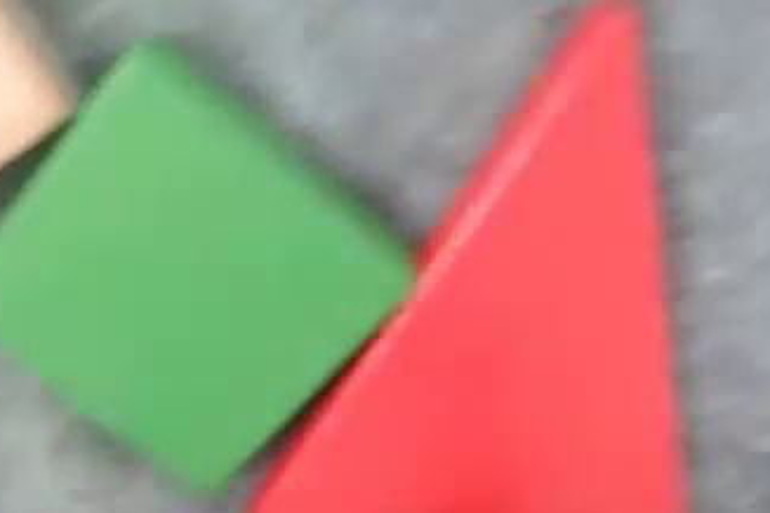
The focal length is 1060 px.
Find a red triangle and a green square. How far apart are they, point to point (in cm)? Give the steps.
Red triangle: pixel (535, 391), depth: about 11.6 cm
Green square: pixel (182, 264), depth: about 10.6 cm
Gap across the image: about 4.0 cm
Depth gap = 11.6 - 10.6 = 1.0 cm
Straight-line distance = sqrt(gap across the image^2 + depth gap^2) = sqrt(4.0^2 + 1.0^2) = 4.1 cm
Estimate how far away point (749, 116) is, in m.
0.107
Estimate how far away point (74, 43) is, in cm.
10.6
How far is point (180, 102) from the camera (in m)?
0.099
